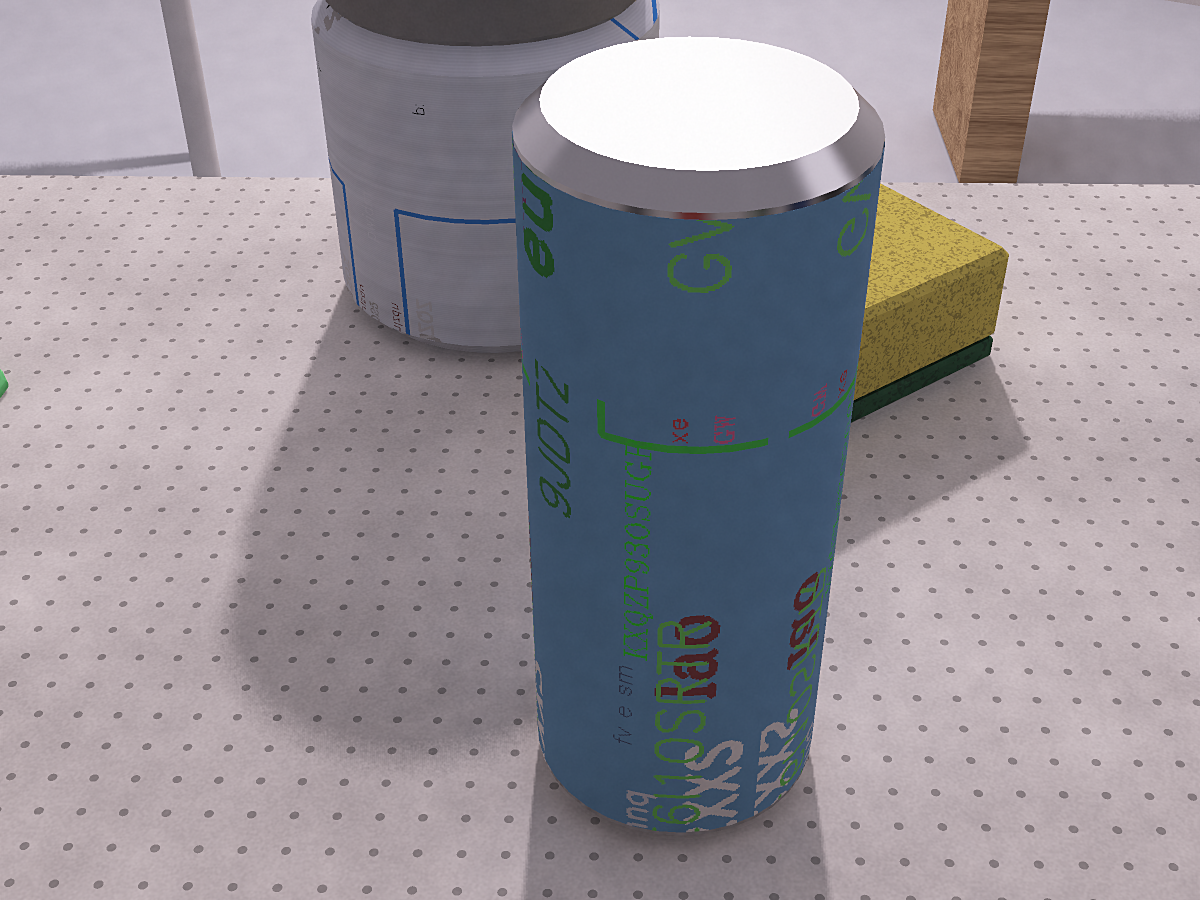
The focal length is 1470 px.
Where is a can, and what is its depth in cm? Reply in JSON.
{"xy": [687, 412], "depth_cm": 20.9}
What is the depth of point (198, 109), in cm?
147.7
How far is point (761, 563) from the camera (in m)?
0.229
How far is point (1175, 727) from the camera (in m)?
0.291
